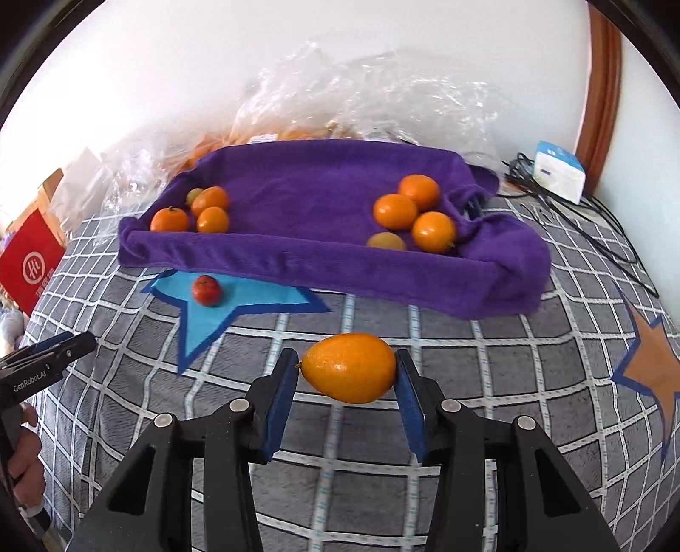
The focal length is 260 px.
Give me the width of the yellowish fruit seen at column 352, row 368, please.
40 mm
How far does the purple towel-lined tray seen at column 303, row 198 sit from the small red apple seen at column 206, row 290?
141 mm
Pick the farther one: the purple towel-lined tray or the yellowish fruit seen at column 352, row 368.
the purple towel-lined tray
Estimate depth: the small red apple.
168 mm
